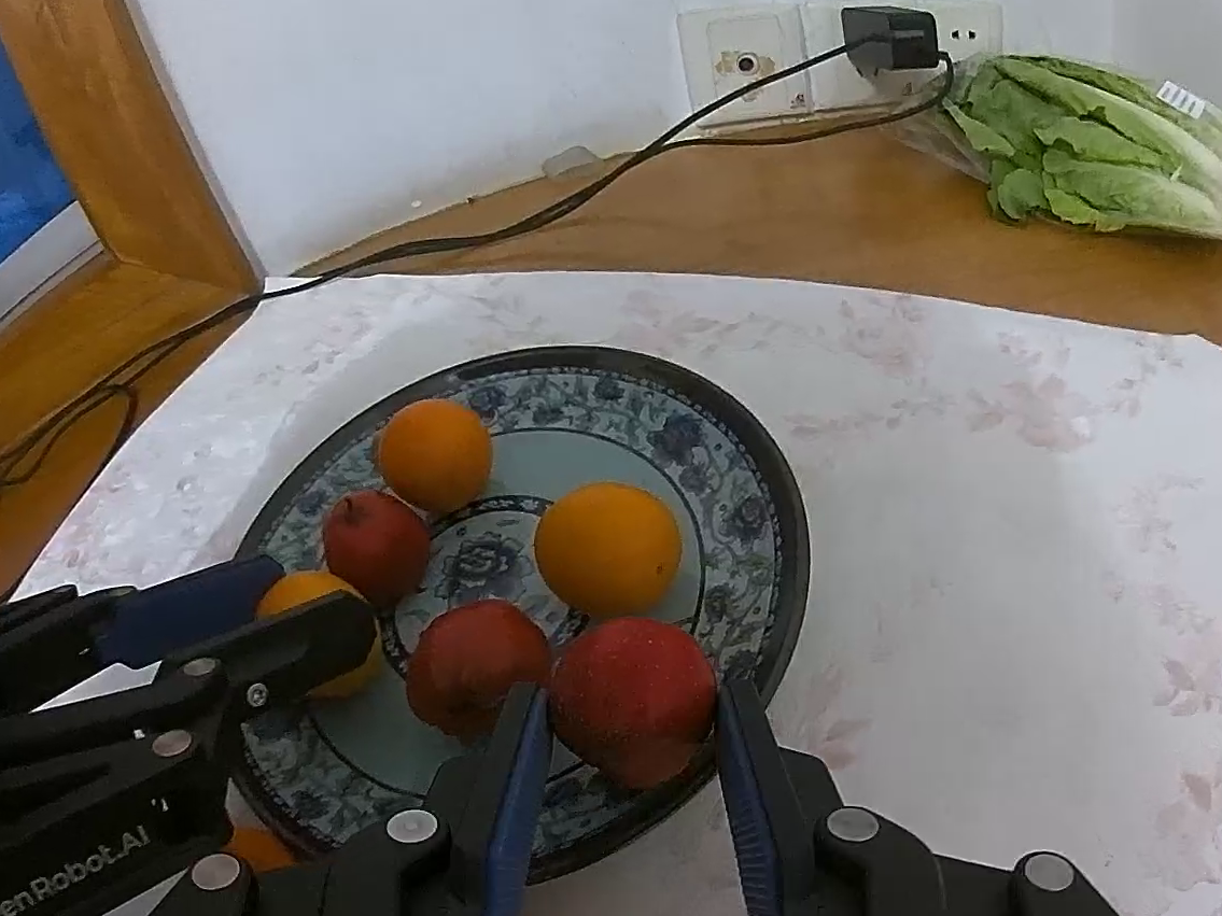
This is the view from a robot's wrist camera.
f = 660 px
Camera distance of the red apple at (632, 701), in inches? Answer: 4.2 in.
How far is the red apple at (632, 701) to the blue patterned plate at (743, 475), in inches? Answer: 3.5 in.
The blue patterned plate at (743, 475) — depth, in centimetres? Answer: 17.9 cm.
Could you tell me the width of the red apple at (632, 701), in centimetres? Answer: 3.0 cm.
